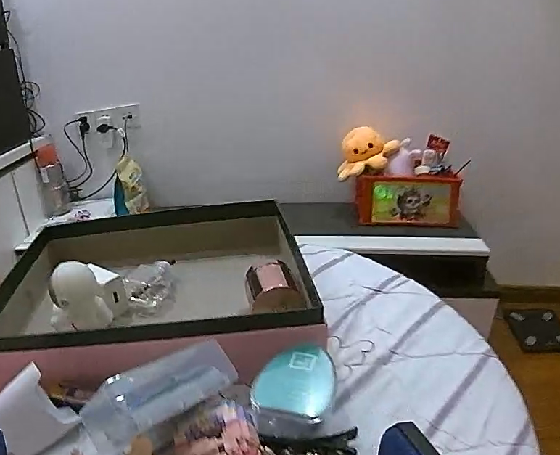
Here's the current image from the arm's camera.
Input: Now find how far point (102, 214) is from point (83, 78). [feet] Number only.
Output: 1.7
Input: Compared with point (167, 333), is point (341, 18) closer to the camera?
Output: Nope.
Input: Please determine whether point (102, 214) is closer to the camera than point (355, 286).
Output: Nope.
